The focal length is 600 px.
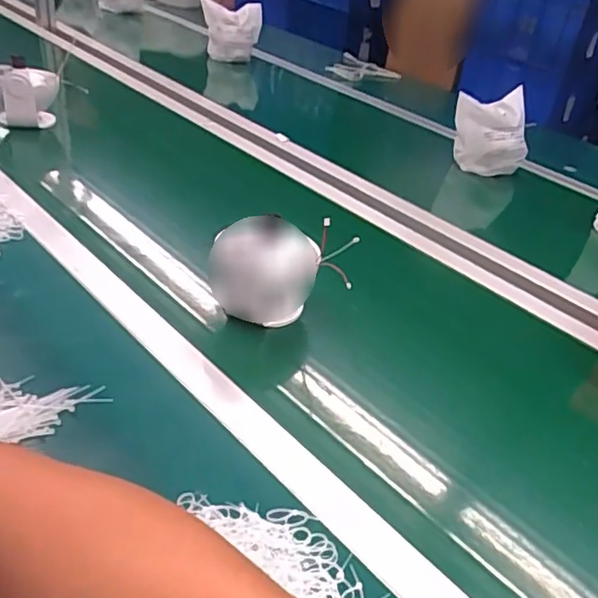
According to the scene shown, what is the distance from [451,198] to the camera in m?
1.24

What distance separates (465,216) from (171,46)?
4.340ft

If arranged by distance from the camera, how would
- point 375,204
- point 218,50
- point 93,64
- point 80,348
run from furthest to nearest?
point 218,50 → point 93,64 → point 375,204 → point 80,348

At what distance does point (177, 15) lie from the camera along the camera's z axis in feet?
6.92

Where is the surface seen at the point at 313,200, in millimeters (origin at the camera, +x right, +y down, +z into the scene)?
(25, -165, 1028)

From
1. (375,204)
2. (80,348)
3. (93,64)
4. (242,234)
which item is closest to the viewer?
(80,348)

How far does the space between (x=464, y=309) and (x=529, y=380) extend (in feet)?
0.42

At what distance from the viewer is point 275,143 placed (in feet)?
3.85

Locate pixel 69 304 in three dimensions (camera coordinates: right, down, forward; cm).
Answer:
(-24.5, 0.7, 67.1)

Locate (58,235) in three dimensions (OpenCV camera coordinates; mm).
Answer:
(-301, -79, 792)

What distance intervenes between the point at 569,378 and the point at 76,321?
0.60m

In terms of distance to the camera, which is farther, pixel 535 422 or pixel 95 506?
pixel 535 422

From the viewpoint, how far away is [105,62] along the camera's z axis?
4.765 ft

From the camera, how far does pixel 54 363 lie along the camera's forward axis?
0.63 m

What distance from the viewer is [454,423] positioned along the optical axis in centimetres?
85.6

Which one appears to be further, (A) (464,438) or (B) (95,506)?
(A) (464,438)

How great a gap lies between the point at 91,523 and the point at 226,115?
1066mm

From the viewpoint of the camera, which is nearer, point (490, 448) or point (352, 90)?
point (490, 448)

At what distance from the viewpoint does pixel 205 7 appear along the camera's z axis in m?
1.61

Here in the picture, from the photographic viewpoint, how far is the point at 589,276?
1073mm

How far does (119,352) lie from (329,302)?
0.28m

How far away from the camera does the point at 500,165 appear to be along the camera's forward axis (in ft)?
3.81

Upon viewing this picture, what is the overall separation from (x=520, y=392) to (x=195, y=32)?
5.251 feet
